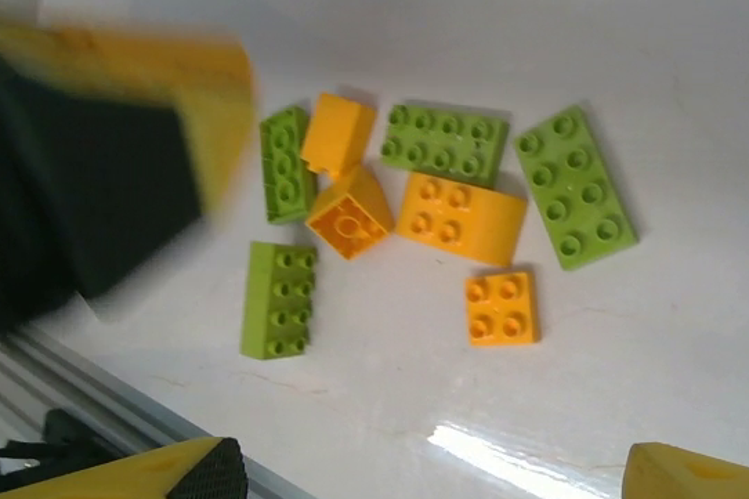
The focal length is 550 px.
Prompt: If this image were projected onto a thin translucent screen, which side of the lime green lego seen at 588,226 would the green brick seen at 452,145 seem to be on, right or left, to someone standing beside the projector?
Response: Left.

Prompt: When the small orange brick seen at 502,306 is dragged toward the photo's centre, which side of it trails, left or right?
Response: Right.

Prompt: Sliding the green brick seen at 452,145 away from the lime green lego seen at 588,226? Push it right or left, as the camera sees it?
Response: Left.

